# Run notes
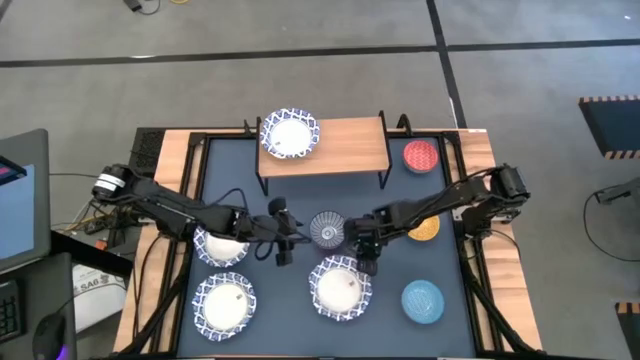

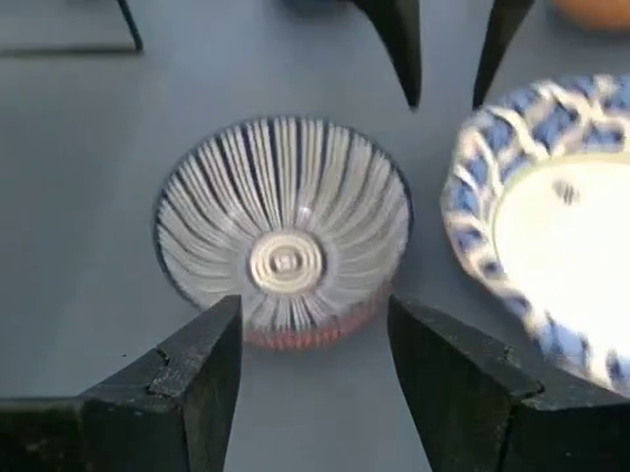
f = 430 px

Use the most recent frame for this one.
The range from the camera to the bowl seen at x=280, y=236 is 25.6 cm.
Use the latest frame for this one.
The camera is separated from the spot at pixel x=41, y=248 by 26.5 cm.
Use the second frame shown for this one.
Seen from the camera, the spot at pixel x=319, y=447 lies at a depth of 20.6 cm.
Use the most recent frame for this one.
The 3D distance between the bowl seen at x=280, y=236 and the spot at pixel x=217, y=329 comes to 17.5 cm.
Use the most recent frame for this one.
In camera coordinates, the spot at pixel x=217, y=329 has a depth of 8.2 cm.
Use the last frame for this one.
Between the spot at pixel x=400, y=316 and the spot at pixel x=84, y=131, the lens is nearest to the spot at pixel x=400, y=316.
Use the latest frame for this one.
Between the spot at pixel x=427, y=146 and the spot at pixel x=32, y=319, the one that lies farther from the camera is the spot at pixel x=427, y=146.
